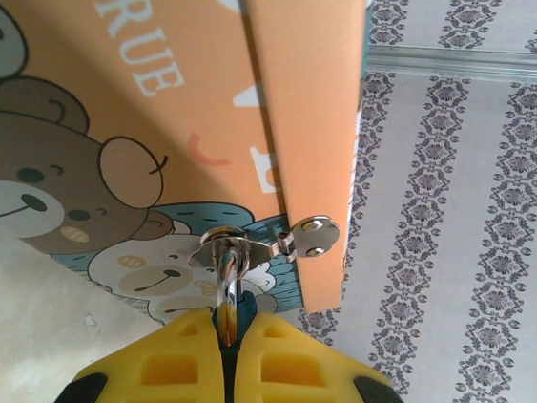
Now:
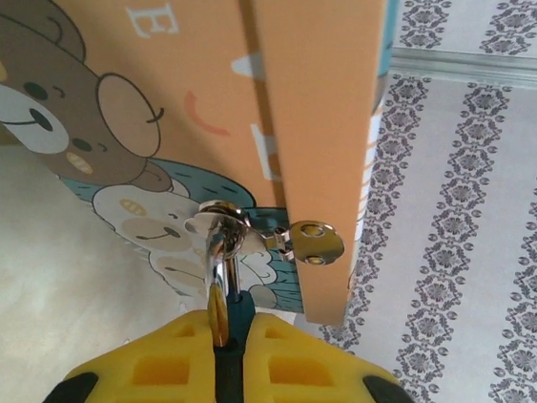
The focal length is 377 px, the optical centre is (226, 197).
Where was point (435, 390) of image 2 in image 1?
[409, 370]
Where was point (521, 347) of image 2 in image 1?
[486, 324]
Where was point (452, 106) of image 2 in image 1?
[416, 99]
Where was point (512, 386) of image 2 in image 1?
[479, 362]
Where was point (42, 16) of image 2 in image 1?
moved
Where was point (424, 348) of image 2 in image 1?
[398, 331]
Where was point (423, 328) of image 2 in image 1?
[396, 312]
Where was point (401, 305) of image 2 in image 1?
[374, 291]
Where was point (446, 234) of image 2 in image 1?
[415, 221]
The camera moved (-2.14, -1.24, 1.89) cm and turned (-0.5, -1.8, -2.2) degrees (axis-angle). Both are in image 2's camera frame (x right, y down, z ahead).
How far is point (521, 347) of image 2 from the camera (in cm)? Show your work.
Same point in image 1: (486, 324)
Lens distortion: small
With the camera's turn undone = (486, 324) rotated by (0.5, 1.8, 2.2) degrees = (498, 333)
Parallax in x = 498 - 521 = -23 px
Pixels from centre = 498 - 226 = 272 px
Depth = (focal length · move right - pixels from centre · move ahead) / parallax = (377 · (-2.14) - 272 · 1.89) / (-23) = (-806.78 - 514.08) / (-23) = -1320.86 / (-23) = 57.4 cm
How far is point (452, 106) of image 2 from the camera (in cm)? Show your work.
Same point in image 1: (416, 99)
Lens distortion: small
With the camera's turn undone = (416, 99) rotated by (0.5, 1.8, 2.2) degrees = (435, 102)
Parallax in x = 435 - 452 = -17 px
Pixels from centre = 435 - 226 = 209 px
Depth = (focal length · move right - pixels from centre · move ahead) / parallax = (377 · (-2.14) - 209 · 1.89) / (-17) = (-806.78 - 395.01) / (-17) = -1201.79 / (-17) = 70.7 cm
